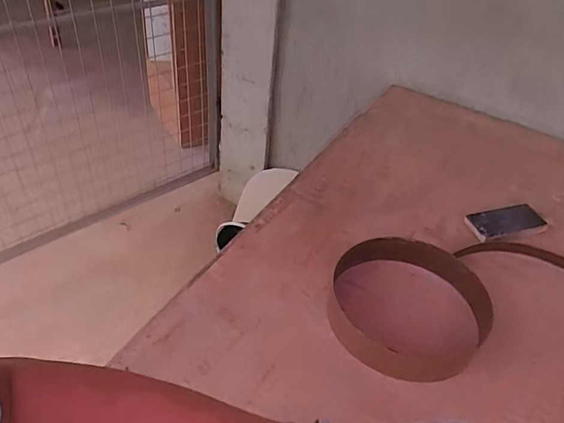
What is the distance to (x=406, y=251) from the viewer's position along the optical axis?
0.748 metres

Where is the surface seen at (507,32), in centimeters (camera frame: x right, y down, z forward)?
(51.6, -40.8, 107.9)

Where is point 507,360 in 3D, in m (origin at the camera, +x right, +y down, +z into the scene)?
(0.308, 0.204, 0.645)

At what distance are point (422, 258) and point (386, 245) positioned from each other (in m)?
0.063

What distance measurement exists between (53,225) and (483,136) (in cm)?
136.8

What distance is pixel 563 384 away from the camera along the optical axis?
628 mm

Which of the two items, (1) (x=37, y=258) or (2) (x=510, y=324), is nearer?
(2) (x=510, y=324)

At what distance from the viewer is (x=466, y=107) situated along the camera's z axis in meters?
1.172

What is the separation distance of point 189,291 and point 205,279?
0.032m

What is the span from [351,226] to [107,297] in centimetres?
120.8

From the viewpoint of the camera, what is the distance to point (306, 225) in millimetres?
818

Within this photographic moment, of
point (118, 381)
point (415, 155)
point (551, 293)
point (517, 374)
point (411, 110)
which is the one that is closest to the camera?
point (118, 381)

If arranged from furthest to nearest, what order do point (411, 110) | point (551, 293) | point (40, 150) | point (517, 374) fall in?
1. point (40, 150)
2. point (411, 110)
3. point (551, 293)
4. point (517, 374)

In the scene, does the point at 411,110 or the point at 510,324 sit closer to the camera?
the point at 510,324

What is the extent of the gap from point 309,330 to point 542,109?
2.824ft

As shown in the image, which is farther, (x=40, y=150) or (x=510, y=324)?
(x=40, y=150)

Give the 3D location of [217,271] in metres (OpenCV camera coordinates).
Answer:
(-0.099, 0.092, 0.727)

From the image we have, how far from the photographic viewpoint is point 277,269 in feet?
2.394

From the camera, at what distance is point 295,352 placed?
0.646m

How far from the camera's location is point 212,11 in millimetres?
1400

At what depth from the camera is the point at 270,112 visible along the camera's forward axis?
148.2cm

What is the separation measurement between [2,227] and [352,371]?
131.0 centimetres

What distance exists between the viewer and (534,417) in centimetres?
59.1
